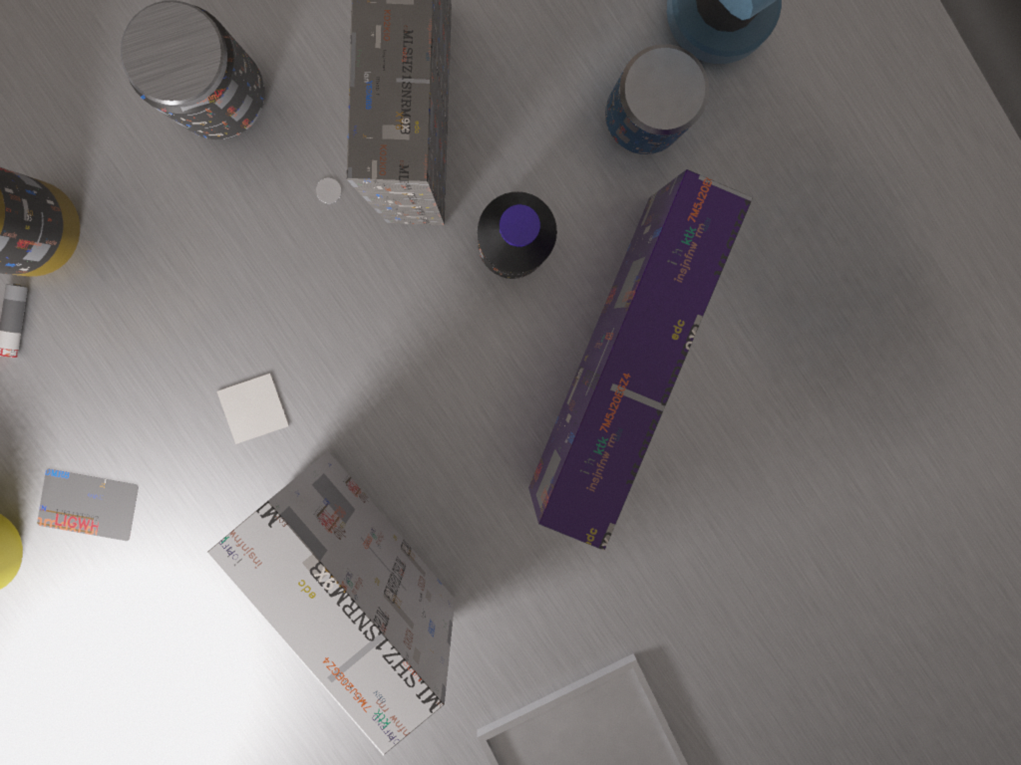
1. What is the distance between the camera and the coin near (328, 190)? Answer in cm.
98.5
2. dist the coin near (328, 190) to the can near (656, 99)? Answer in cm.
30.9
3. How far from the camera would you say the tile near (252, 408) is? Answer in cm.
99.3
